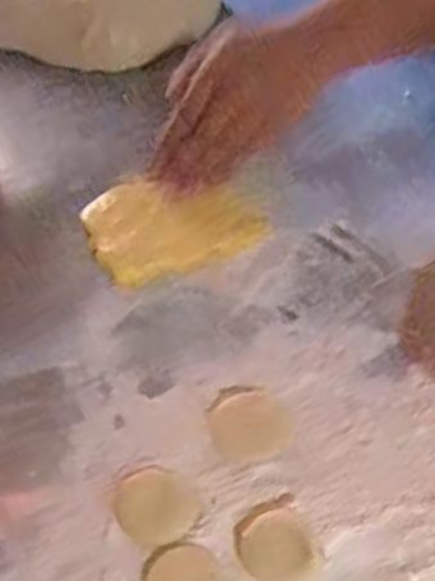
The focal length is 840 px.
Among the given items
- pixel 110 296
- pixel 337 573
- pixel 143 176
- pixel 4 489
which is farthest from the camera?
pixel 143 176

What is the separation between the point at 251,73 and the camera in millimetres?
747

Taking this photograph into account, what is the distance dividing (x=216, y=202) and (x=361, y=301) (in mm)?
151

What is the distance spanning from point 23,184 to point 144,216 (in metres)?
0.12

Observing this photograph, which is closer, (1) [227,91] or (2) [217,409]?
(2) [217,409]

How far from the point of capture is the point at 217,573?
1.679ft

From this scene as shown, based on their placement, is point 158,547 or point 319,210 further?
point 319,210

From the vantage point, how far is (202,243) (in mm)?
698

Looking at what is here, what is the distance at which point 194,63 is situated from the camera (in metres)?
0.74

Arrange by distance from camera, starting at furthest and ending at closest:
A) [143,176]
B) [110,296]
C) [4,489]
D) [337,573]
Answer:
[143,176]
[110,296]
[4,489]
[337,573]

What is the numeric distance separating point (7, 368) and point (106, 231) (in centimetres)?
14.1

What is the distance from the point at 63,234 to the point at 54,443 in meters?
0.20

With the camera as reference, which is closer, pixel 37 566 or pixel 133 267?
pixel 37 566

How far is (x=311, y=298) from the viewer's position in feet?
2.21

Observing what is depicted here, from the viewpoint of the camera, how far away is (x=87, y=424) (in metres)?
0.60

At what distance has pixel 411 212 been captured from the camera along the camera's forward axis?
29.47 inches

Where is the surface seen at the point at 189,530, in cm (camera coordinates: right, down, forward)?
(-1.8, 15.5, 53.0)

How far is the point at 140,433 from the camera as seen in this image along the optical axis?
23.10 inches

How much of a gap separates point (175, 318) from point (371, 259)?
0.571ft

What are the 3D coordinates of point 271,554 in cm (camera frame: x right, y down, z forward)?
(3.3, 16.6, 51.2)

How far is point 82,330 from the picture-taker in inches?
25.55

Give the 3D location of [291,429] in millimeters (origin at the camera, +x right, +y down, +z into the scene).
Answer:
(53, 99, 590)

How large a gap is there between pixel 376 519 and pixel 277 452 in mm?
83
